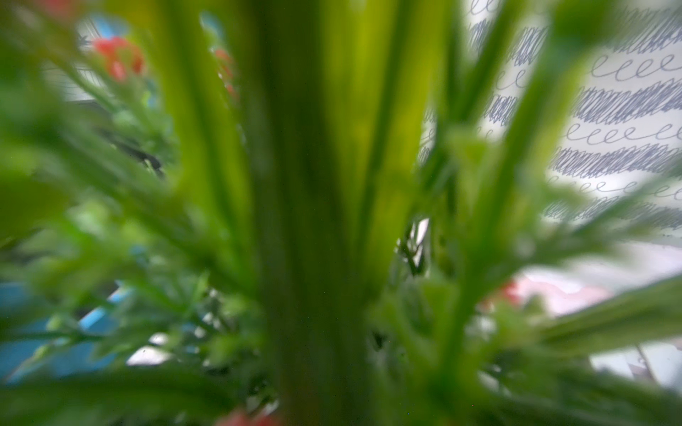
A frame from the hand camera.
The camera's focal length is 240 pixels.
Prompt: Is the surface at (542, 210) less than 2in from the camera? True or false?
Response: false

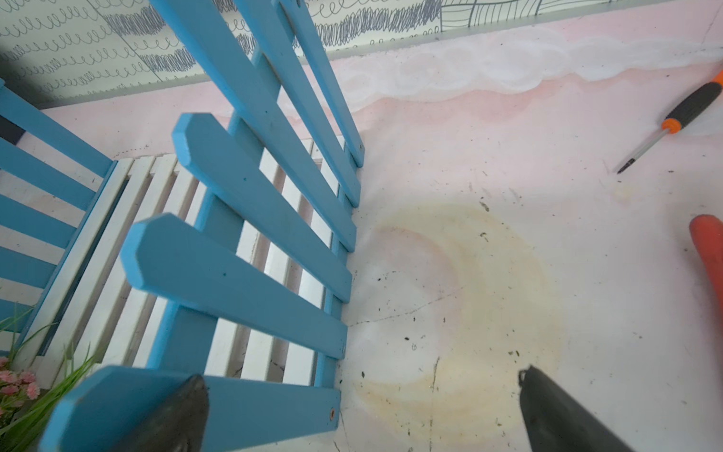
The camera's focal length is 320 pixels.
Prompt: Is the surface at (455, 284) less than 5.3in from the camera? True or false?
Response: false

